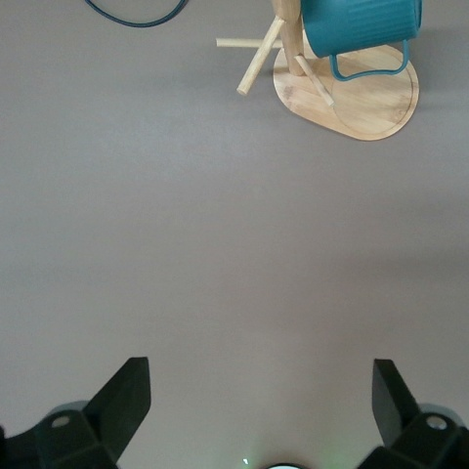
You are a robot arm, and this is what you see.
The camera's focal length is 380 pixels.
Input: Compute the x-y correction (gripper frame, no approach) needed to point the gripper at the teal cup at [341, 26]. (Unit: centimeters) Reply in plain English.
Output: The alignment correction needed for the teal cup at [341, 26] in the gripper frame is 6.1cm right and 23.6cm up.
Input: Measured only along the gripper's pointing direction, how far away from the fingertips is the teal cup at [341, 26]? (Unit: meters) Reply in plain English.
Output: The along-axis distance from the fingertips to the teal cup at [341, 26] works out to 0.195m.
